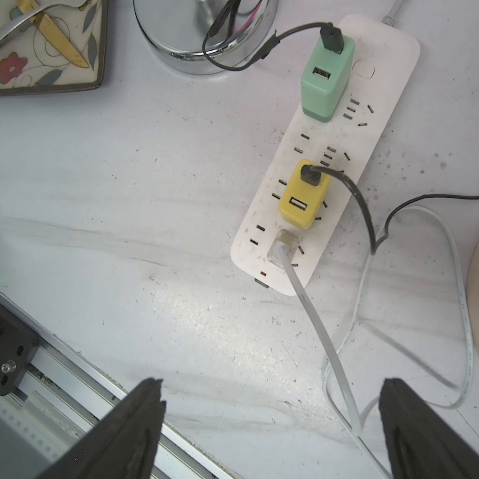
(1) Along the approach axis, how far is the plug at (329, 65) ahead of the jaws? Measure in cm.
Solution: approximately 16.6 cm
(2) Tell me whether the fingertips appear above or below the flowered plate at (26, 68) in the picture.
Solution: below
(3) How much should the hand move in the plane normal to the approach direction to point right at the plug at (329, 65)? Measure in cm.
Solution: right 3.7 cm, then up 10.7 cm
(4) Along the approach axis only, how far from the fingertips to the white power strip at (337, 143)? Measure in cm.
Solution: approximately 18.4 cm
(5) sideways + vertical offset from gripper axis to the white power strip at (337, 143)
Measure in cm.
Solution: right 5.2 cm, then up 5.3 cm
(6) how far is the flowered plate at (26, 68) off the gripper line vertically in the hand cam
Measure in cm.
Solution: up 11.5 cm
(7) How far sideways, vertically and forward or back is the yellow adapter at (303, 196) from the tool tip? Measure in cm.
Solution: right 1.7 cm, then up 2.8 cm, then forward 12.0 cm
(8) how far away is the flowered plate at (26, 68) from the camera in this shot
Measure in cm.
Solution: approximately 30.8 cm
